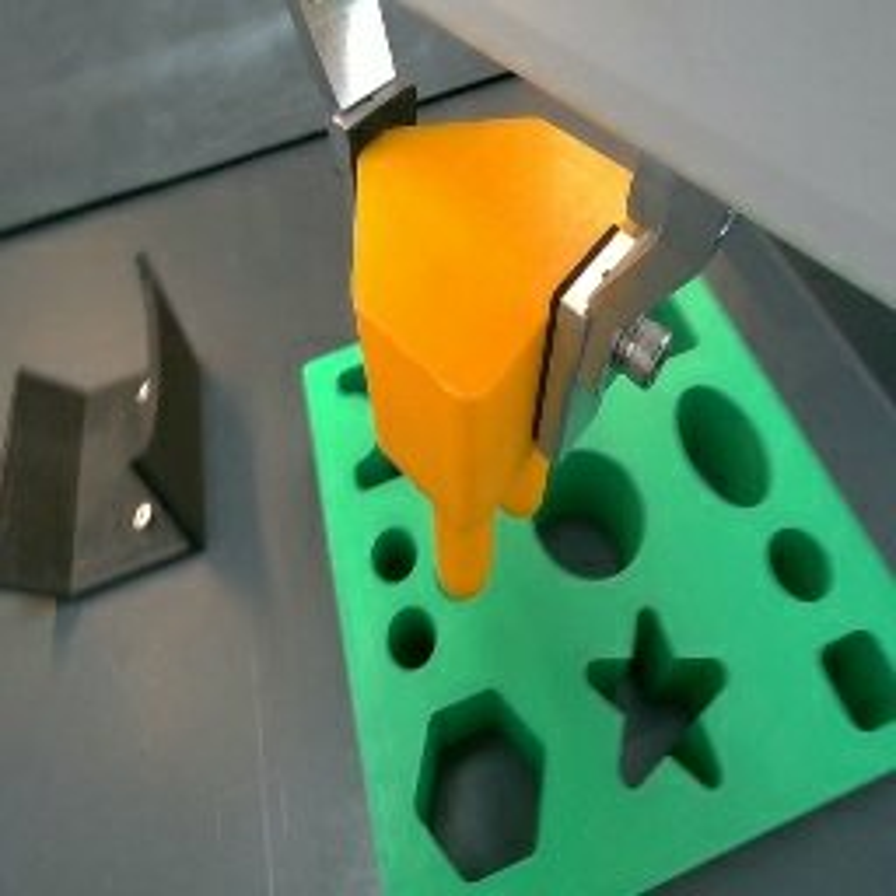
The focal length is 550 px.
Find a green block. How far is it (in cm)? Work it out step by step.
Location: (705, 565)
Endpoints: (343, 639), (872, 555)
Size in the image = √((872 - 343)² + (639 - 555)²) = 536 px
Actual size ≈ 23.3 cm
Depth = focal length · actual size / size in the image = 550 · 23.3 / 536 = 23.9 cm
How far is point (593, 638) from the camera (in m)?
0.232
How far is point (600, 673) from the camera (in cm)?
23.8
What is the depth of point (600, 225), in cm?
12.5
